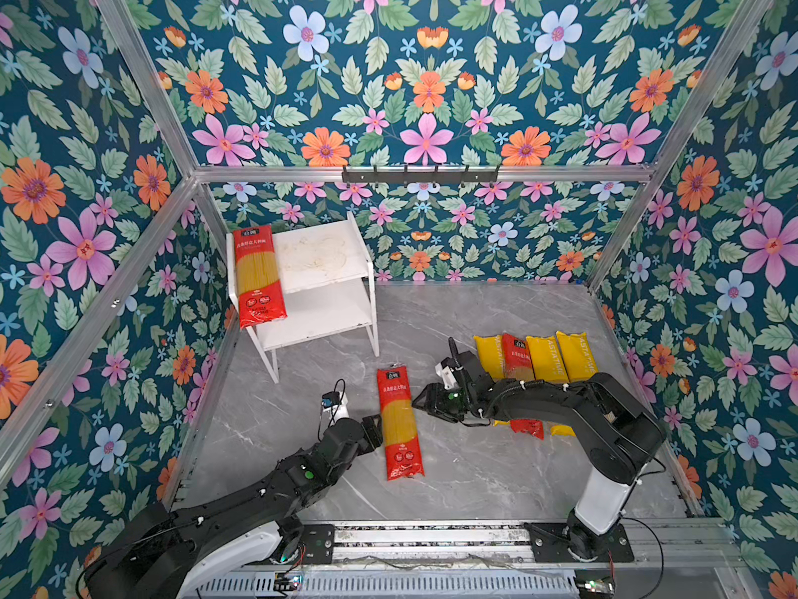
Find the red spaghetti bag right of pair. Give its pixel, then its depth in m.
(260, 293), 0.721 m
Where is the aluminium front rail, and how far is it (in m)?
(509, 544), 0.764 m
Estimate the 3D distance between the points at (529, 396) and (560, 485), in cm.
35.9
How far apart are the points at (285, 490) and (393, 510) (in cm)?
32.2
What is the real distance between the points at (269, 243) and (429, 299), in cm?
55.6
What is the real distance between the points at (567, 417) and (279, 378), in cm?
75.0
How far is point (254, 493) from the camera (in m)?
0.545
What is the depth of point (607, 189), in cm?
99.9
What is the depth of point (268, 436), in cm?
91.5
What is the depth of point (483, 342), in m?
1.059
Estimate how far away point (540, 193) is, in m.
1.013
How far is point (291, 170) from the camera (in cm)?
95.7
